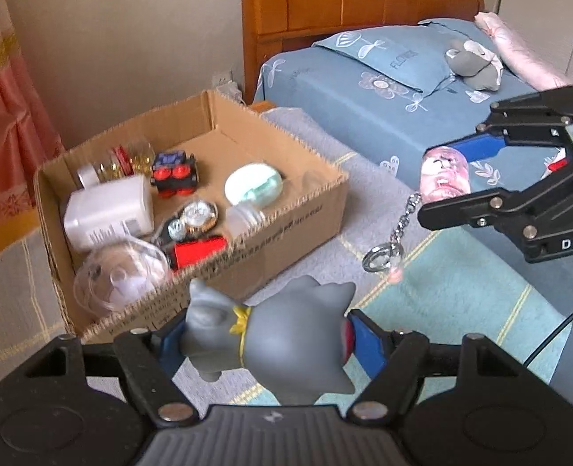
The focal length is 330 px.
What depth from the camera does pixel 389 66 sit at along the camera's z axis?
2.813 feet

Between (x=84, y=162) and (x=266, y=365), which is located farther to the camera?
(x=84, y=162)

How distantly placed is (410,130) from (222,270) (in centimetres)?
62.7

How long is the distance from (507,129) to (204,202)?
0.898 ft

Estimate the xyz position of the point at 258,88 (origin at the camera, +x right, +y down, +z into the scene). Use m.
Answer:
(-0.086, -0.468, 1.002)

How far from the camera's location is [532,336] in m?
0.26

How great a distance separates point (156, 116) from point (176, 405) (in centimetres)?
38.5

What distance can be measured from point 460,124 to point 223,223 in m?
0.71

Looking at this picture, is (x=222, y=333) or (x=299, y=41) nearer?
(x=222, y=333)

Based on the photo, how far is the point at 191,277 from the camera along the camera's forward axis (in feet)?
0.69

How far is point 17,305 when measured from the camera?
0.26 meters

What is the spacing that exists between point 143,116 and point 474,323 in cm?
43.0

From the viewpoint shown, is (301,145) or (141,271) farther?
(301,145)

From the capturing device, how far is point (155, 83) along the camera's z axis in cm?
96.7

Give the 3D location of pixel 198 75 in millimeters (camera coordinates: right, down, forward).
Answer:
(-308, -560, 1051)

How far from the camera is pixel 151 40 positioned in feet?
2.81

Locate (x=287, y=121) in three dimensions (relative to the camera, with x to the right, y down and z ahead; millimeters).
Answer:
(2, -169, 482)

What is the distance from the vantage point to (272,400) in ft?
0.75

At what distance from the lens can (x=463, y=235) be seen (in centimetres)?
34.4

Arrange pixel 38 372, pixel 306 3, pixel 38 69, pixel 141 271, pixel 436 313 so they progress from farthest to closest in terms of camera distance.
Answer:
pixel 306 3 > pixel 38 69 > pixel 436 313 > pixel 141 271 > pixel 38 372

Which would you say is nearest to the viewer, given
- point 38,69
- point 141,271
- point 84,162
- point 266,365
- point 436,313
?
point 266,365

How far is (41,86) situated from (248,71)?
686 millimetres

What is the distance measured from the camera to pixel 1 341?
0.741 feet
